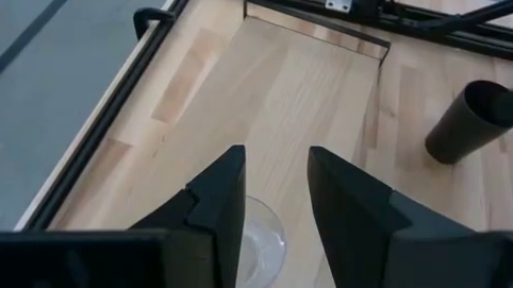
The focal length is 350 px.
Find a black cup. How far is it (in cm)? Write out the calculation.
Position in the image: (469, 126)
Opposite edges: (454, 99), (483, 145)
Span in the image = √((483 - 454)² + (145 - 99)²) = 54 px
Real span ≈ 7.6 cm
Distance = focal length × real span / span in the image = 350 × 7.6 / 54 = 49.3 cm
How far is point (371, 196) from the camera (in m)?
0.07
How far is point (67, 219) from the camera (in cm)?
47.5
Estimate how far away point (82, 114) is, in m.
1.56
